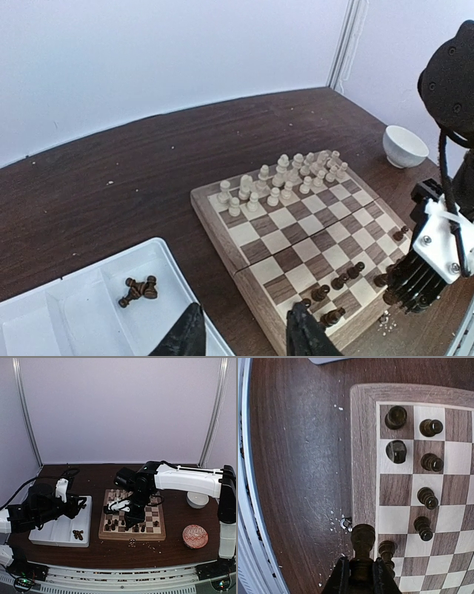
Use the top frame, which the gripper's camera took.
What's the approach distance from the fingertips to the white tray at <82, 304>?
9.0 cm
Would you say the white tray at <82, 304> is left or right of the gripper?
left
Teleop question: on the wrist feed, do I drive up or down to aim at the white tray at <82, 304>?
down
